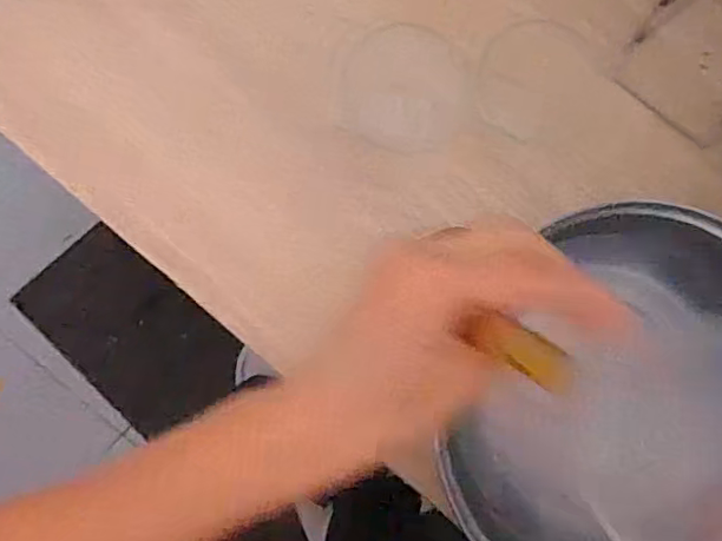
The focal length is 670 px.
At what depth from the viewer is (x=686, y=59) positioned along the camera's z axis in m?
0.495

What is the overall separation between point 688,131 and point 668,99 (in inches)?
1.17

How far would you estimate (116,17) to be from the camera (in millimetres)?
494

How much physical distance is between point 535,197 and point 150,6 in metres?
0.322

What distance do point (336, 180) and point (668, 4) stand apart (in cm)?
29.5

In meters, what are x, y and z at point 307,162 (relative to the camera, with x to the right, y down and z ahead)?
(-0.038, -0.082, 0.496)

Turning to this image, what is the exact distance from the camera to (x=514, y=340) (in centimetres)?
21.2

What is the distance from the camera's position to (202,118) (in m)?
0.497

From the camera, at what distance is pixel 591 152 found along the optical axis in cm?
50.7

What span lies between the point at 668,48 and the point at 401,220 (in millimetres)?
250

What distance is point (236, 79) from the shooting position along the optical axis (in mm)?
496

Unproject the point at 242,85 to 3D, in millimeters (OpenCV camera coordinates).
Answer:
(-86, -139, 496)

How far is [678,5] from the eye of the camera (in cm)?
49.1

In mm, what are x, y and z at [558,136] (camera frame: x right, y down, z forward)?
(156, -106, 504)

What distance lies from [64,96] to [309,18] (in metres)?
0.185

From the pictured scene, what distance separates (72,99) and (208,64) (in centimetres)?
9.8

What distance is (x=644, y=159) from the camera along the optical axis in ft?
1.662

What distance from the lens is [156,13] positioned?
0.496 meters
